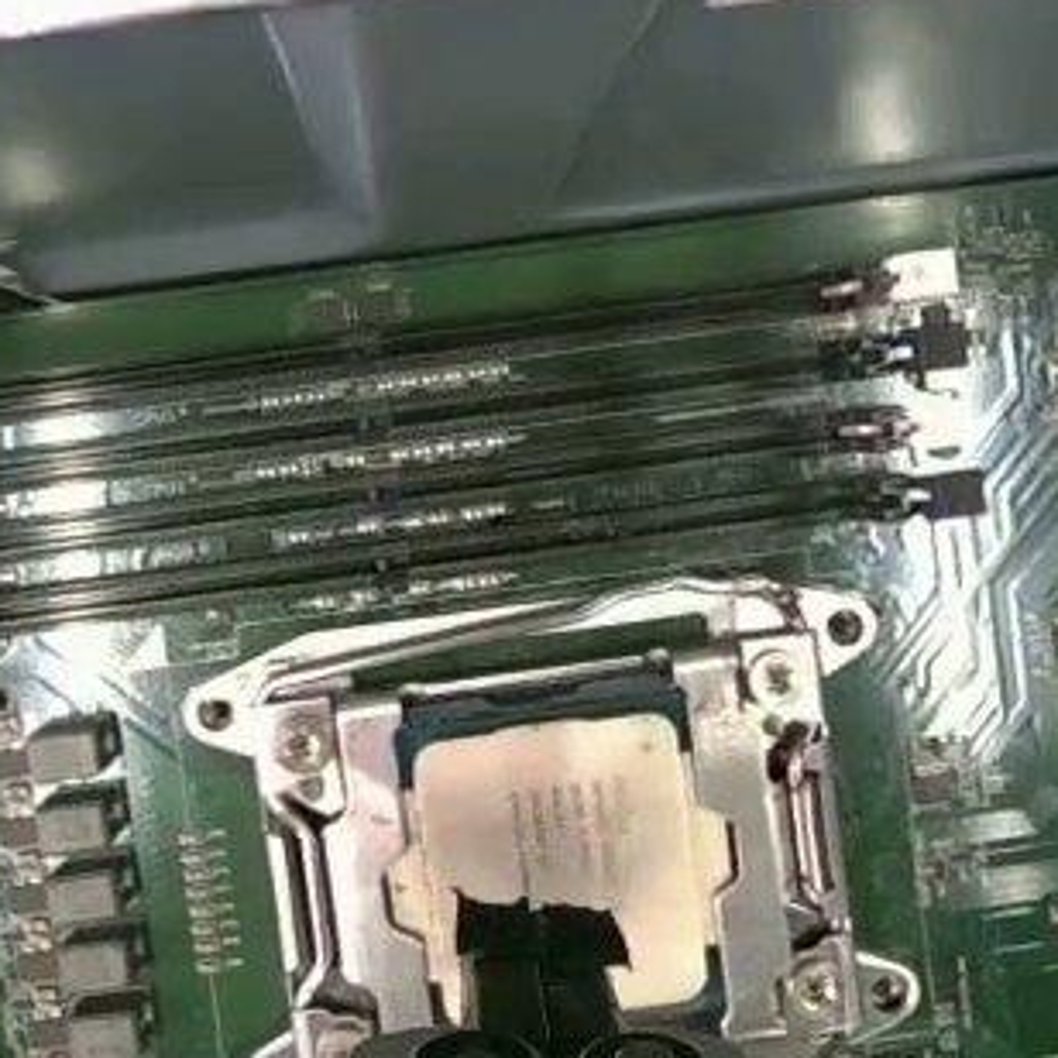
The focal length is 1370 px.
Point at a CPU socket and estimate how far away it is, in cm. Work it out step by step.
Pixel: (620, 753)
Endpoints: (277, 879), (837, 816)
Size in pixels = sqrt((837 - 277)**2 + (879 - 816)**2) = 564 px
True size ~ 8.3 cm
Distance from the camera = focal length * true size / size in pixels = 1370 * 8.3 / 564 = 20.2 cm
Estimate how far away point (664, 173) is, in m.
0.16
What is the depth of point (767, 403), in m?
0.20
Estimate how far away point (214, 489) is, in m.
0.20
